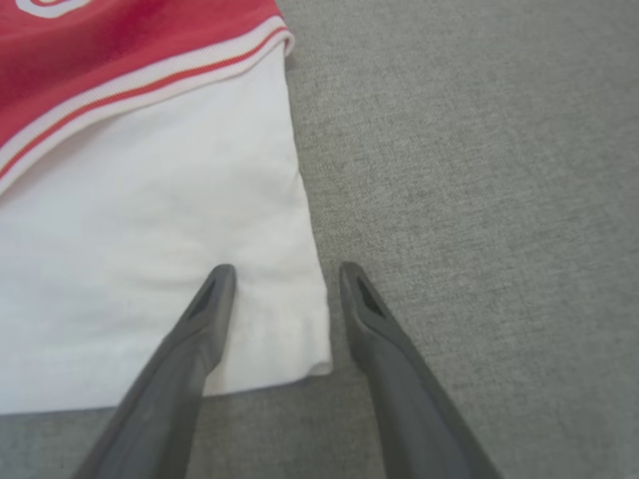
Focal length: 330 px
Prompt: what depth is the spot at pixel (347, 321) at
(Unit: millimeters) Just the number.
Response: 88

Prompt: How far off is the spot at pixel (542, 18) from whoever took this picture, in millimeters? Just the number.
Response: 133

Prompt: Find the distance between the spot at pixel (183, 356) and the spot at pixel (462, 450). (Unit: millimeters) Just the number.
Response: 59

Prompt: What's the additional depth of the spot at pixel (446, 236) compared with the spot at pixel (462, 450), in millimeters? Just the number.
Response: 42

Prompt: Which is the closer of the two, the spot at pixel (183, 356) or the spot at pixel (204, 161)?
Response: spot at pixel (183, 356)

